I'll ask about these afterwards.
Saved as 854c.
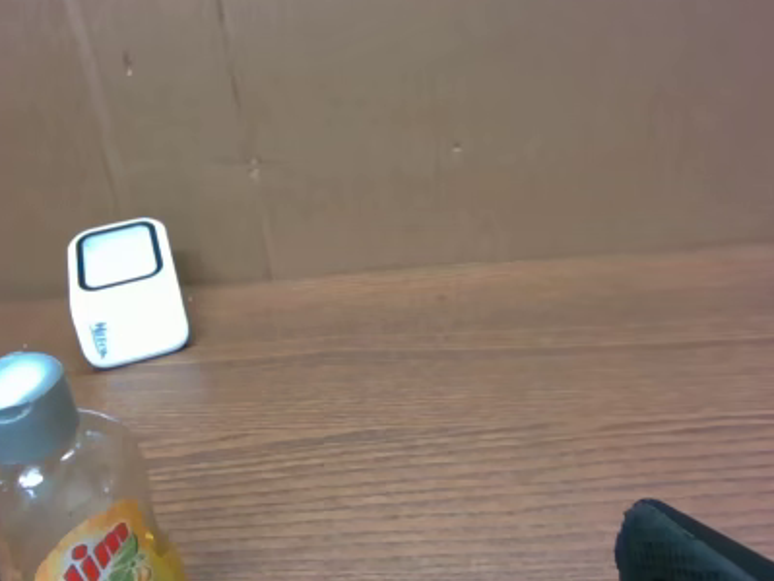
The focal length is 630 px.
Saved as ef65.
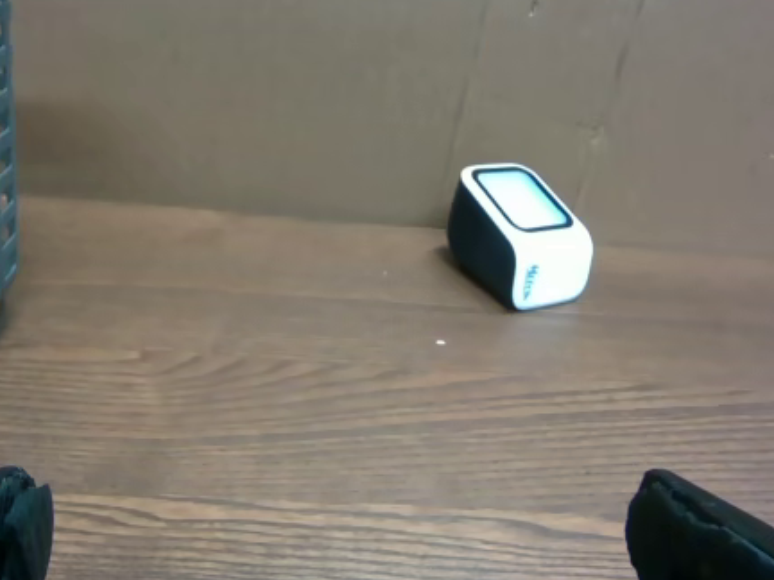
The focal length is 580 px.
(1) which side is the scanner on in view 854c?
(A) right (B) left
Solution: (B) left
